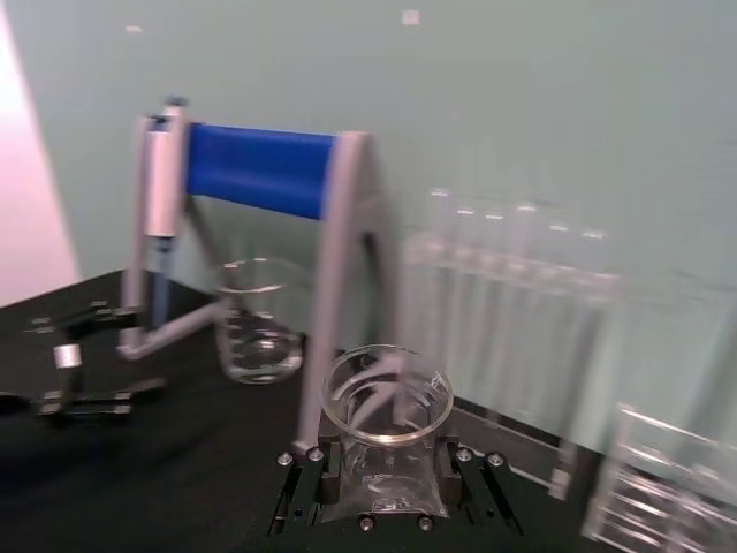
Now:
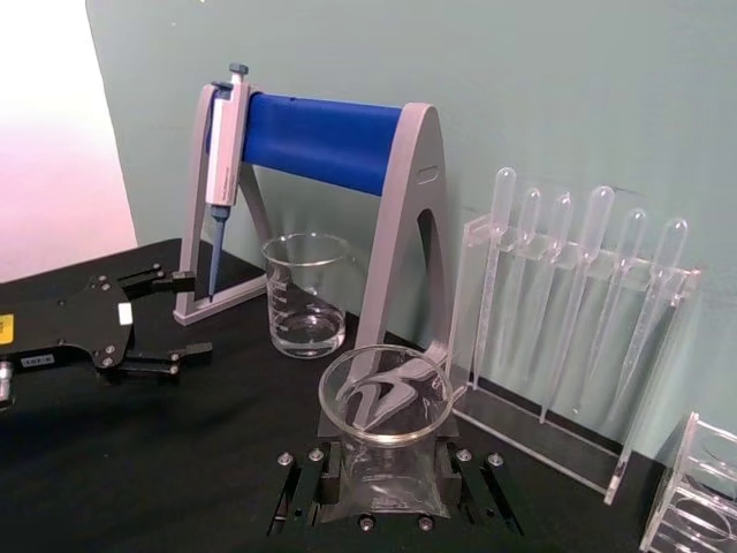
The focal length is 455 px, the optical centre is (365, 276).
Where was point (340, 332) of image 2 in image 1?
[296, 354]
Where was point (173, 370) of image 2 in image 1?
[125, 409]
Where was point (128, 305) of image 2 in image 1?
[72, 346]
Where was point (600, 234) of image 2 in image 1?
[529, 246]
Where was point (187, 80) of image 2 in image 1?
[122, 110]
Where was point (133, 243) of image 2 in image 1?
[73, 278]
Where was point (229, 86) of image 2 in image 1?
[166, 118]
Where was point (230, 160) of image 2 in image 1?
[172, 191]
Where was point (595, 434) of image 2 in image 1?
[539, 432]
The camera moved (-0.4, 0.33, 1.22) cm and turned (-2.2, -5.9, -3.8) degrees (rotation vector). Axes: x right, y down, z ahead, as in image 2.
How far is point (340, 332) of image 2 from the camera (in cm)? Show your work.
In image 1: (296, 354)
Lens distortion: small
With the camera's turn undone = (296, 354) rotated by (2.2, 5.9, 3.8) degrees = (339, 332)
Parallax in x = 339 - 340 = -1 px, too small to triangulate
Estimated depth ≈ 51.8 cm
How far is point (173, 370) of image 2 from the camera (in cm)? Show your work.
In image 1: (125, 409)
Lens distortion: small
With the camera's turn undone = (125, 409) rotated by (2.2, 5.9, 3.8) degrees = (177, 371)
Parallax in x = 177 - 173 = 4 px, too small to triangulate
Estimated depth ≈ 31.4 cm
